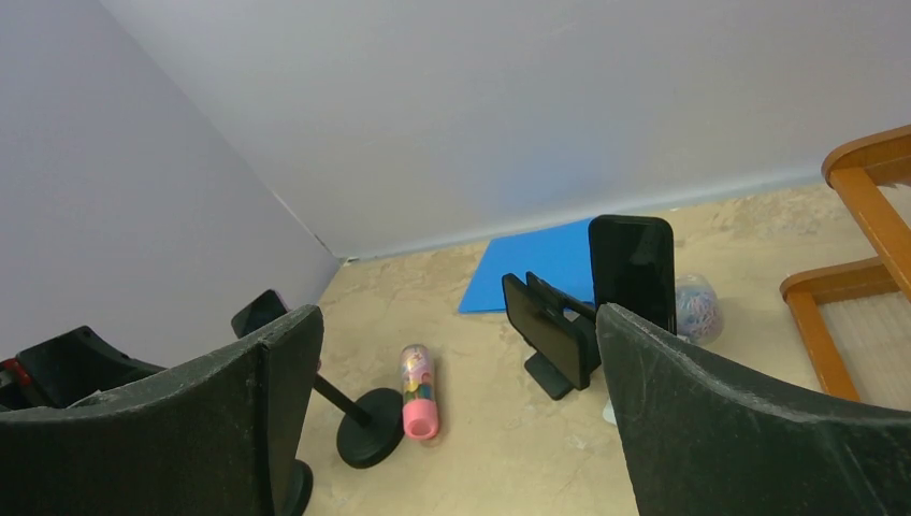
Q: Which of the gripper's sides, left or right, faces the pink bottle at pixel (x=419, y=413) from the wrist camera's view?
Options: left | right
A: left
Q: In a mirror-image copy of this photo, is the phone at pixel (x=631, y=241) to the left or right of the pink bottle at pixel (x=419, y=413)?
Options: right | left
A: left
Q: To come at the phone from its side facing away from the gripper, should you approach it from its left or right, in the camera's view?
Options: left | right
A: right
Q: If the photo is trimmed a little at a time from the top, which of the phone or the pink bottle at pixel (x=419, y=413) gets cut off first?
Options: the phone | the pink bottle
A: the phone
